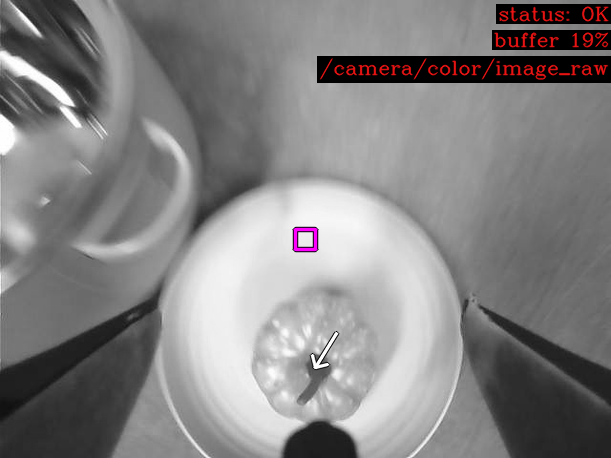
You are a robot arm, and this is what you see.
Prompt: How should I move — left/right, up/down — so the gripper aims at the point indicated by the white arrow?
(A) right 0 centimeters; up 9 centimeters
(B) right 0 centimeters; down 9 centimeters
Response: B

